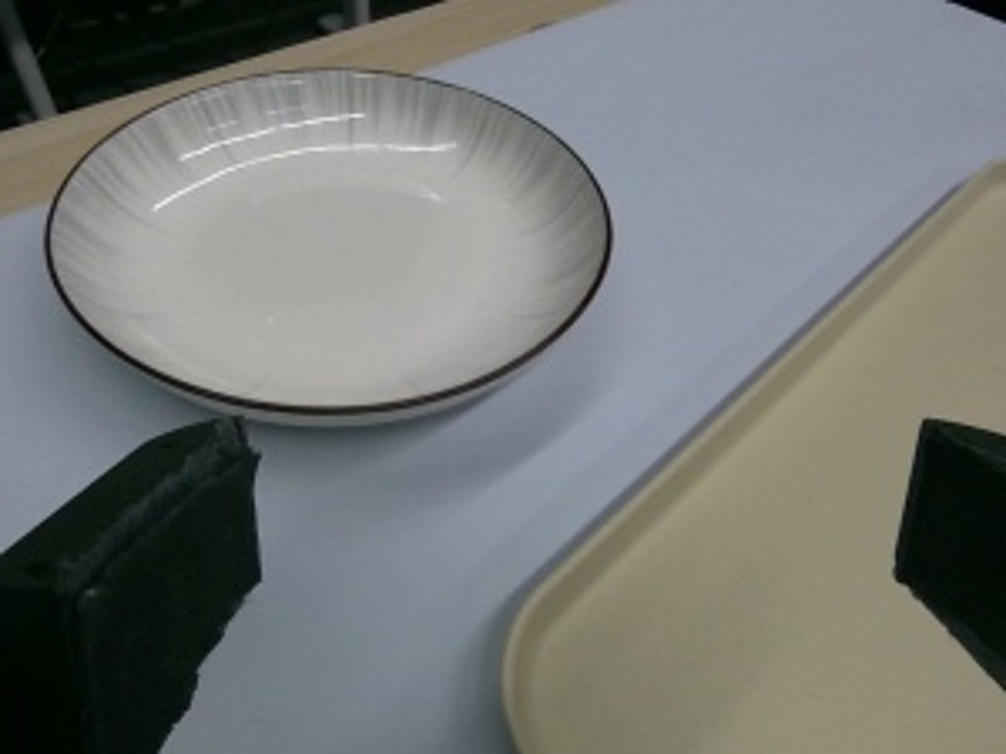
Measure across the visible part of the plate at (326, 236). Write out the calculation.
Actual size ≈ 17.5 cm
Edges: (48, 247), (608, 247)
Apparent size = 608 - 48 = 560 px
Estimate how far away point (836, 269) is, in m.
0.306
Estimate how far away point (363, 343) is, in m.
0.251
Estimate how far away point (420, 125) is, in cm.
30.4
